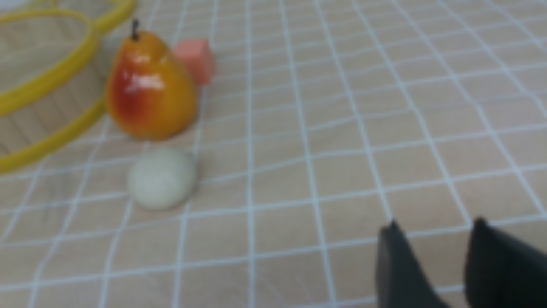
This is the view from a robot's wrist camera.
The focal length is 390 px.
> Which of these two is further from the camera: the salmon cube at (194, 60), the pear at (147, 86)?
The salmon cube
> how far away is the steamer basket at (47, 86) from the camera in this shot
0.349 m
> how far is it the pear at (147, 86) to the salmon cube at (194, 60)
0.097 m
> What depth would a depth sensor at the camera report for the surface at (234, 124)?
0.365 m
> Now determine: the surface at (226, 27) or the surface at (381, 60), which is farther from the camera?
The surface at (226, 27)
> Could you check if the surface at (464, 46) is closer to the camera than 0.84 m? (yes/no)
Yes
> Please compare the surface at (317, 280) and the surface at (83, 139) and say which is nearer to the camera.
The surface at (317, 280)
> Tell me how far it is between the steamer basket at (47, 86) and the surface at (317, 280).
0.292 m
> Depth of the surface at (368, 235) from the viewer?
0.260 m
